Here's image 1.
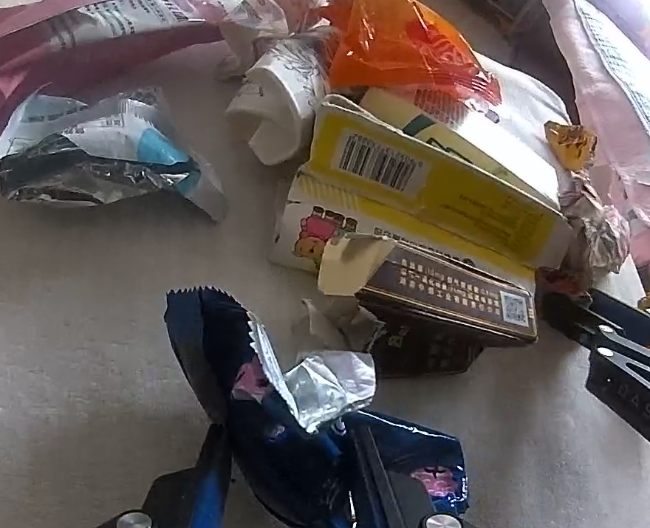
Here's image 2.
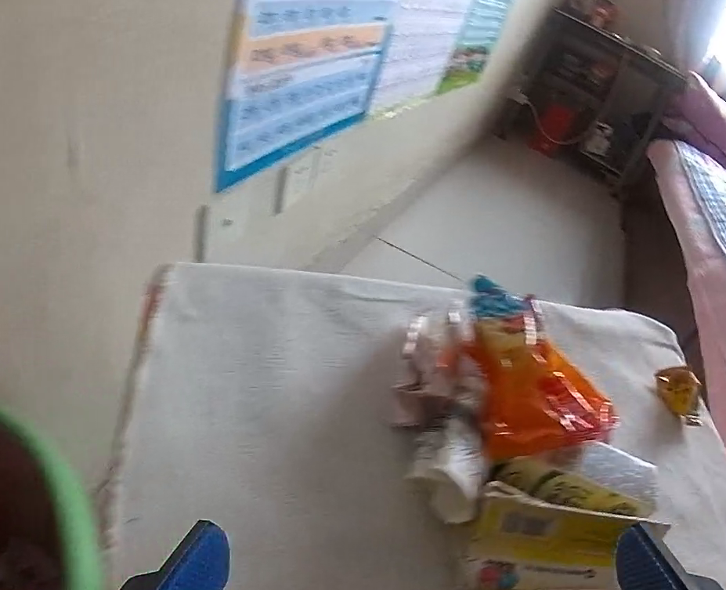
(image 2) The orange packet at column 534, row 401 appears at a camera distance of 27.4 cm.
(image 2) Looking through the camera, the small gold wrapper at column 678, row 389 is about 39.6 cm away.
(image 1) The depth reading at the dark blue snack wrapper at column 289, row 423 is 10.0 cm.
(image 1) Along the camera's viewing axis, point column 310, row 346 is 17.0 cm out.
